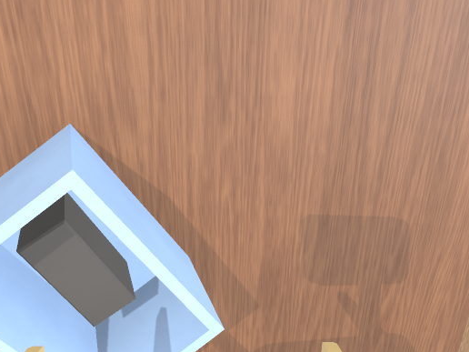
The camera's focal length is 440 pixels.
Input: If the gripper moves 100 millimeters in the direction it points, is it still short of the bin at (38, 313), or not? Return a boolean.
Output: false
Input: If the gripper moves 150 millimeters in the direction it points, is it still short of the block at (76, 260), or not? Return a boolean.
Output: false
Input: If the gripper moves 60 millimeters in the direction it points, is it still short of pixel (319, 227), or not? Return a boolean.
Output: true
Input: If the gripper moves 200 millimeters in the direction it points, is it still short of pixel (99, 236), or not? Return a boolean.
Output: false
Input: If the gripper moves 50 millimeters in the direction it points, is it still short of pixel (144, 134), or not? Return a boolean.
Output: true
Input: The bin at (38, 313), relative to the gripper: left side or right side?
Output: Left!
